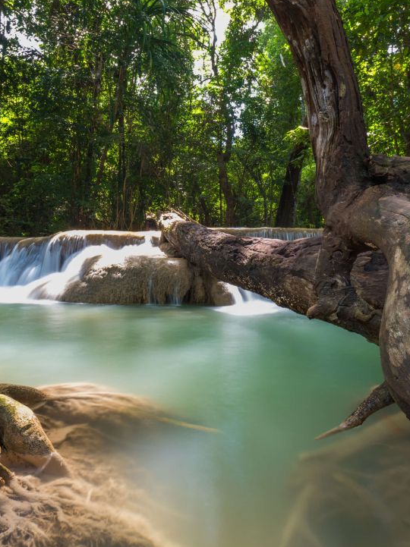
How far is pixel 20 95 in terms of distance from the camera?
515 inches

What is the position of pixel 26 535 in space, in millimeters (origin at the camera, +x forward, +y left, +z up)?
(1138, 544, -801)

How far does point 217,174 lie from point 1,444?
16.0m

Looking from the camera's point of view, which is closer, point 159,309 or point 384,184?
point 384,184

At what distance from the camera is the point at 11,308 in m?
6.14

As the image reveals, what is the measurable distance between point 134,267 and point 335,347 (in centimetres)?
375

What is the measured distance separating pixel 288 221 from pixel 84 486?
47.6 ft

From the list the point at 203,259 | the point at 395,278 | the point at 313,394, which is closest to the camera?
the point at 395,278

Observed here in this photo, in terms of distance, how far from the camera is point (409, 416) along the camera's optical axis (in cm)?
77

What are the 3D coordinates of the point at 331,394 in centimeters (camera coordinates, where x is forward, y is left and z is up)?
(265, -92, -88)

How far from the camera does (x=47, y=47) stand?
39.7 feet

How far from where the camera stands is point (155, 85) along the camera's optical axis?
41.1 feet

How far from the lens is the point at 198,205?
17.1 metres

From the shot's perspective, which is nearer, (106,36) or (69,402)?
(69,402)

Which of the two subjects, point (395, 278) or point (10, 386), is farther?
point (10, 386)

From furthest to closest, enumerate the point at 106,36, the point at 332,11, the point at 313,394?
the point at 106,36
the point at 313,394
the point at 332,11

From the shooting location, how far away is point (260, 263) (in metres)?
2.96

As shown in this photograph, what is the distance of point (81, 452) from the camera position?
1.66 meters

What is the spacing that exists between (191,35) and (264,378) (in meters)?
12.6

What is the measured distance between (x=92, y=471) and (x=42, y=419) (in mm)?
532

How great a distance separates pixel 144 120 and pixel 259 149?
4989 mm

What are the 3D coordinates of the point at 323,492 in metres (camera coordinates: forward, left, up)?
(1.49, -0.48, -0.90)

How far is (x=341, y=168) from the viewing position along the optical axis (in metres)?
2.09
